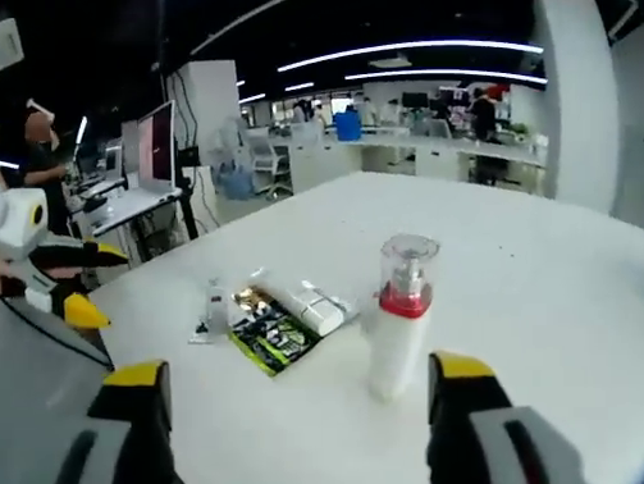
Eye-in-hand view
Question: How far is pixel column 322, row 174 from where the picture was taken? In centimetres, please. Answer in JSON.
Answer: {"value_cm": 302.2}

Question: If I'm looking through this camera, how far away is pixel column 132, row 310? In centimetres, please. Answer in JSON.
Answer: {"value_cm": 38.4}

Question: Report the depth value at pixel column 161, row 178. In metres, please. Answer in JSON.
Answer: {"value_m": 0.637}

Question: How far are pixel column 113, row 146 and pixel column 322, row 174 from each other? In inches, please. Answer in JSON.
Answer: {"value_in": 87.8}

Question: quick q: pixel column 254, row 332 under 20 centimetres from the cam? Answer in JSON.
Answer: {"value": false}

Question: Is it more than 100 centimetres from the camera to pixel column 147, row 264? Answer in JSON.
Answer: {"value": false}

